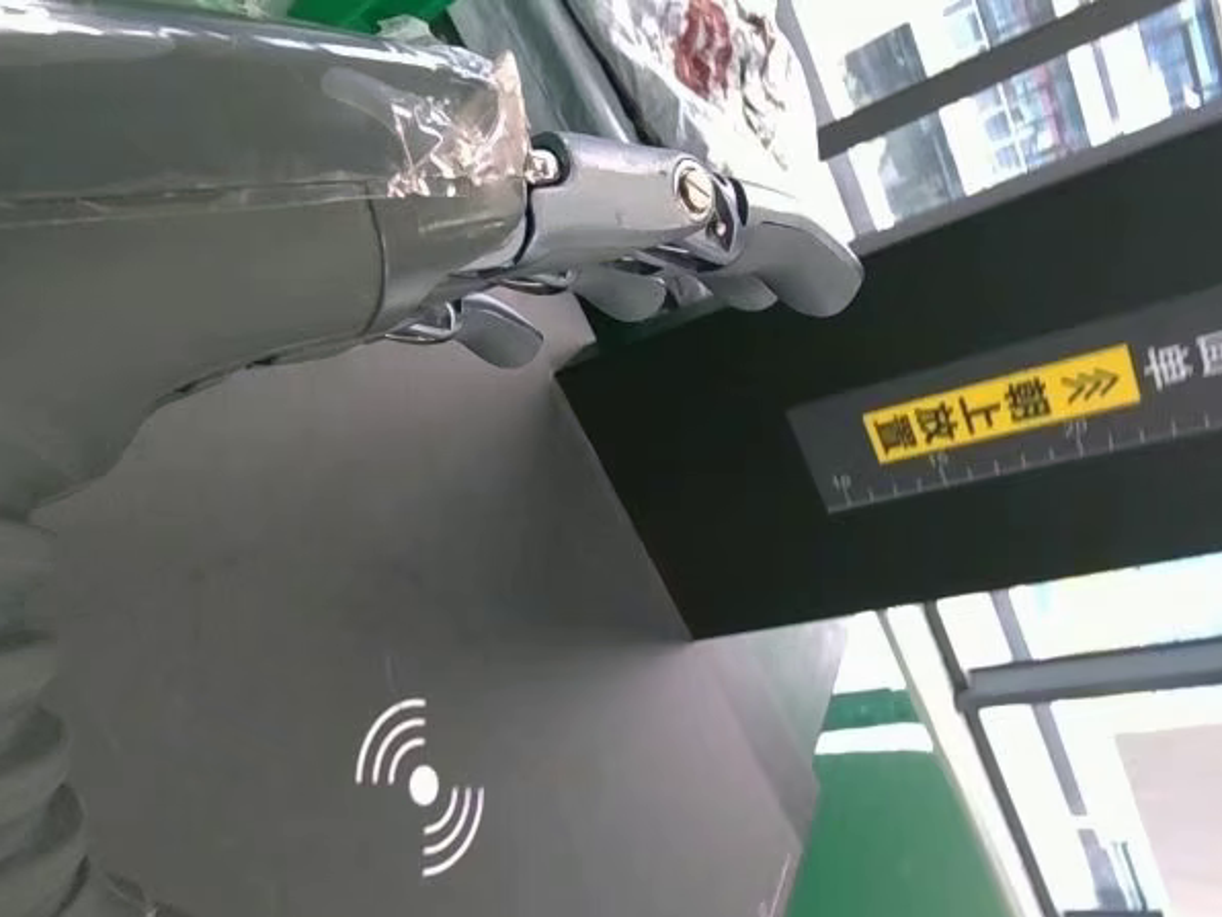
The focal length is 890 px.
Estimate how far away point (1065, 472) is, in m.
0.33
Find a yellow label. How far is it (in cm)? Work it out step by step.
Position in the image: (1075, 388)
Opposite edges: (870, 439), (1134, 373)
Apparent size = √((1134 - 870)² + (439 - 373)²) = 272 px
Actual size ≈ 9.6 cm
Distance = focal length × actual size / apparent size = 890 × 9.6 / 272 = 31.4 cm
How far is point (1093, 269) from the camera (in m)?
0.29
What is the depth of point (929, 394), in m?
0.34
